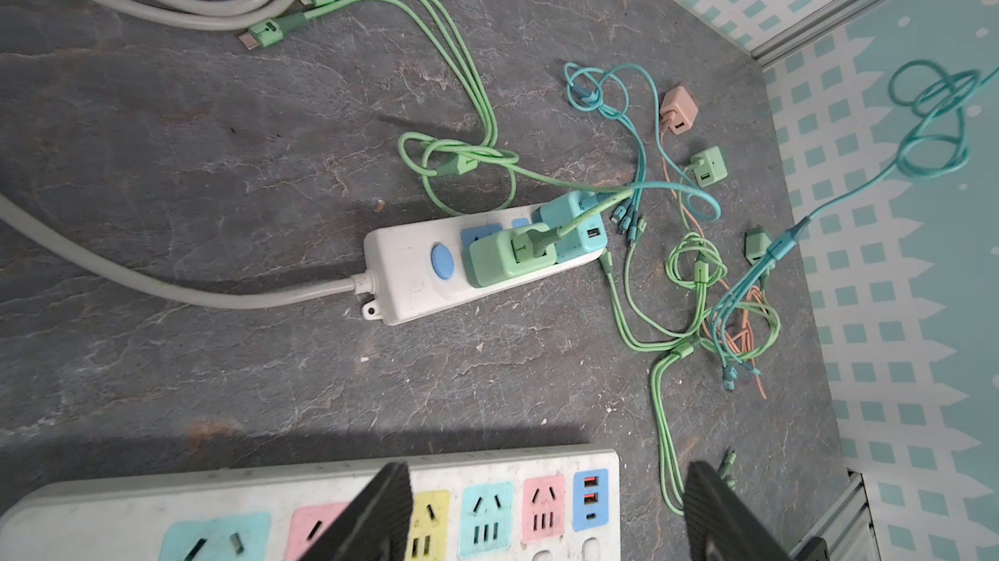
If the blue switch seen at <440, 255> and the white power strip seen at <162, 550> traded places in a tray, with the blue switch seen at <440, 255> moving to where the white power strip seen at <162, 550> is, which way in the image would the blue switch seen at <440, 255> move, left or right?
left
For a person standing opposite the camera and facing it, which side of the white power strip seen at <162, 550> is the blue switch seen at <440, 255> on from their point of view, right or left?
left
Measuring in pixels up from the bottom edge of the photo, is the white power strip seen at <162, 550> at a greater height than the blue switch seen at <440, 255>?
no
A helper must lay a rope straight from the camera to one object. Which requires the longest rope, the white power strip seen at <162, 550> or the blue switch seen at <440, 255>?
the blue switch
